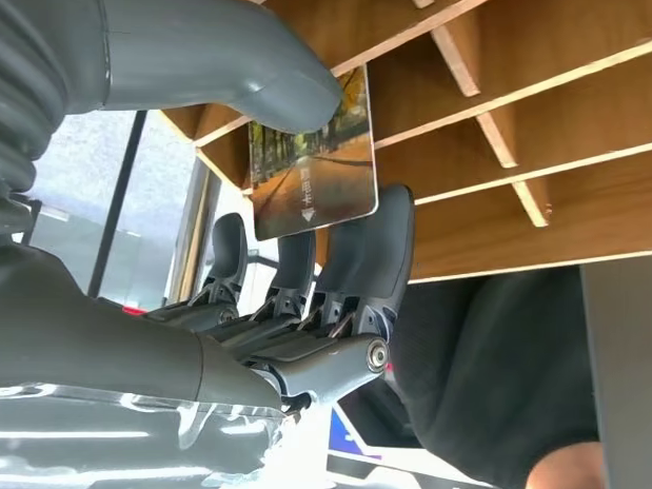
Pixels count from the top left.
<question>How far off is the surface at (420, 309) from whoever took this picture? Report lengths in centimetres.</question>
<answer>Seen from the camera, the surface at (420, 309) lies at a depth of 68.9 cm.</answer>
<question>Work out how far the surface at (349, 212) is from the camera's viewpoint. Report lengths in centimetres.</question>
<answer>Measured from the camera, the surface at (349, 212) is 13.9 cm away.</answer>
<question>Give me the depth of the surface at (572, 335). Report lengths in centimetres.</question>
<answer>Seen from the camera, the surface at (572, 335) lies at a depth of 60.9 cm.</answer>
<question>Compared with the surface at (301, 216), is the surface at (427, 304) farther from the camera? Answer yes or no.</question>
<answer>yes</answer>
